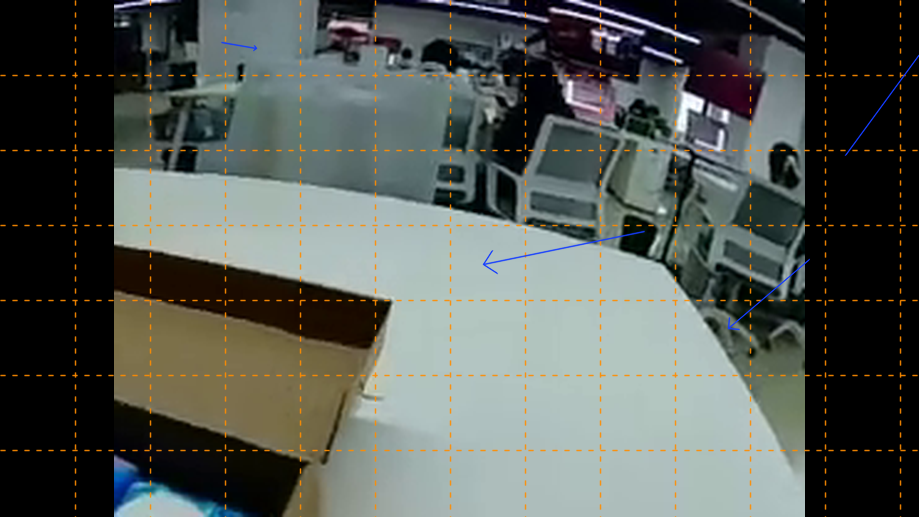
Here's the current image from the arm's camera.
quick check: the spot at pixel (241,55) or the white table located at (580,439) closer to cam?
white table located at (580,439)

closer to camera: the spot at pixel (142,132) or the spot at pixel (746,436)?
spot at pixel (746,436)

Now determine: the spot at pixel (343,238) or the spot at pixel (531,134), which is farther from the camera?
spot at pixel (531,134)

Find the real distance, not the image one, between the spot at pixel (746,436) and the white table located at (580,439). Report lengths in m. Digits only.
0.24

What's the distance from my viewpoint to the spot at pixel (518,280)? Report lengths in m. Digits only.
0.74

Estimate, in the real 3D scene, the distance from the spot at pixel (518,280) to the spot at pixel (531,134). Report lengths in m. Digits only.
1.85

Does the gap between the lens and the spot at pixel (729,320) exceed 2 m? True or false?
True.

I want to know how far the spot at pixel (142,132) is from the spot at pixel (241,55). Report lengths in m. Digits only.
1.22

